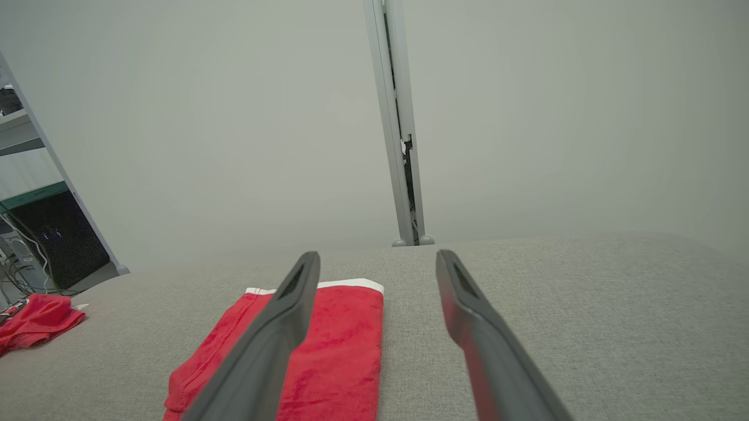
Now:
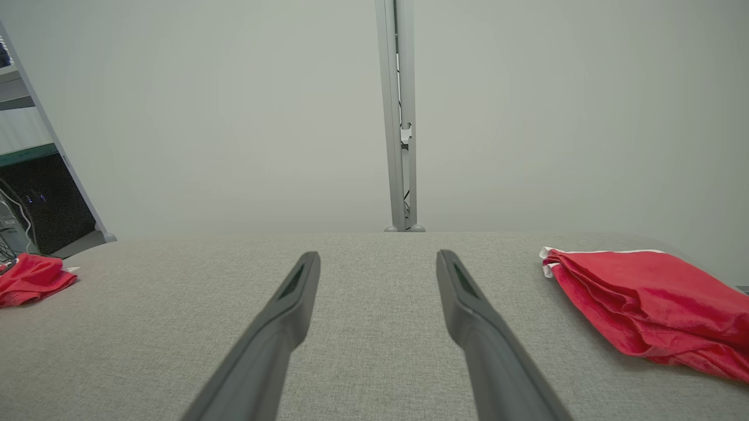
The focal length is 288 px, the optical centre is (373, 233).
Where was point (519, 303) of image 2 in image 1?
[539, 318]
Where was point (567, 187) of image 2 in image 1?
[578, 186]
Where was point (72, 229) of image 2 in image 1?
[88, 262]
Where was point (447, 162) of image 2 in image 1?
[451, 170]
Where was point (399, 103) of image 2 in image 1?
[396, 111]
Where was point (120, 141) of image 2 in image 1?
[127, 175]
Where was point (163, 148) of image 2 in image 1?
[169, 179]
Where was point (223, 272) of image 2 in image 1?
[228, 302]
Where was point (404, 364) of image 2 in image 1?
[418, 395]
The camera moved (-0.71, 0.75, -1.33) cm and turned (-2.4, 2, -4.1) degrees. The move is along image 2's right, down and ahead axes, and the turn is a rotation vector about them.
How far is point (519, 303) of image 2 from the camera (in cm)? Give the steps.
Match in image 1: (539, 318)
Lens distortion: small
Corrected for the turn = (539, 318) rotated by (2.4, -2, 4.1) degrees = (518, 314)
Parallax in y = 314 - 303 = 11 px
Pixels from centre = 314 - 233 = 81 px
Depth = (focal length * move down - pixels from centre * move ahead) / parallax = (288 * 0.75 - 81 * (-1.33)) / 11 = (216 - (-107.73)) / 11 = 323.73 / 11 = 29.4 cm
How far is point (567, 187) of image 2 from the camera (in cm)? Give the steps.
Match in image 1: (578, 186)
Lens distortion: small
Corrected for the turn = (578, 186) rotated by (2.4, -2, 4.1) degrees = (568, 189)
Parallax in y = 189 - 187 = 2 px, too small to triangulate
Depth ~ 66.5 cm
